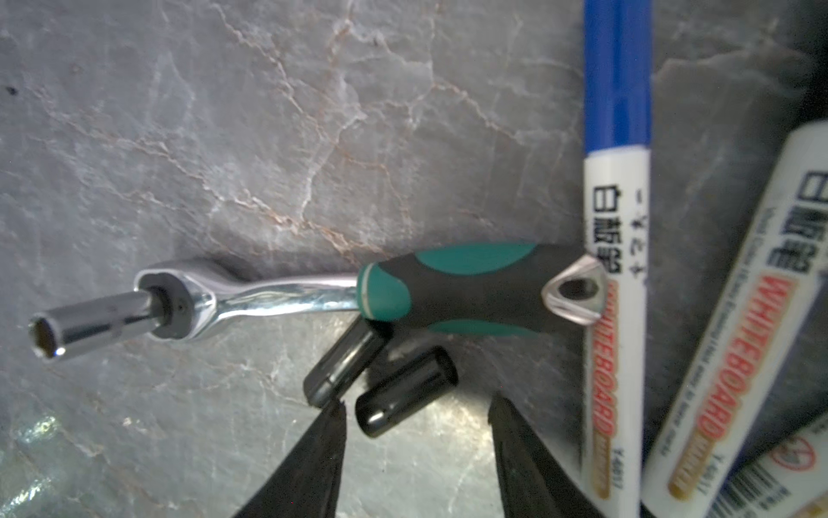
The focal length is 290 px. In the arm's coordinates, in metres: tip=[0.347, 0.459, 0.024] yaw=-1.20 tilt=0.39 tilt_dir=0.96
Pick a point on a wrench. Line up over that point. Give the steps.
Wrench: pixel (287, 292)
Where the gripper would land: (415, 415)
Error right in the image ≈ -0.043 m
Error up in the image ≈ 0.036 m
Image right, in the arm's axes = (cos(yaw), sin(yaw)) = (cos(-1.20), sin(-1.20)) = (0.362, -0.932)
Image up, in the arm's axes = (-sin(yaw), cos(yaw)) = (0.932, 0.362)
Move = error right * image right + error up * image up = -0.043 * (0.362, -0.932) + 0.036 * (0.932, 0.362) = (0.018, 0.053) m
Goal = tip + move = (0.347, 0.459) + (0.018, 0.053) = (0.365, 0.512) m
Length of the move = sqrt(0.018^2 + 0.053^2) = 0.056 m
Lined up already (within 0.02 m)? 0.056 >= 0.02, so no
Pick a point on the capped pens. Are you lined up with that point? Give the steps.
Capped pens: pixel (616, 314)
Where the gripper would land: (415, 415)
Error right in the image ≈ 0.053 m
Error up in the image ≈ 0.037 m
Image right, in the arm's axes = (cos(yaw), sin(yaw)) = (cos(-1.20), sin(-1.20)) = (0.362, -0.932)
Image up, in the arm's axes = (-sin(yaw), cos(yaw)) = (0.932, 0.362)
Move = error right * image right + error up * image up = 0.053 * (0.362, -0.932) + 0.037 * (0.932, 0.362) = (0.054, -0.036) m
Goal = tip + move = (0.347, 0.459) + (0.054, -0.036) = (0.401, 0.423) m
Length of the move = sqrt(0.054^2 + (-0.036)^2) = 0.065 m
Lined up (within 0.02 m)? 0.065 >= 0.02, so no
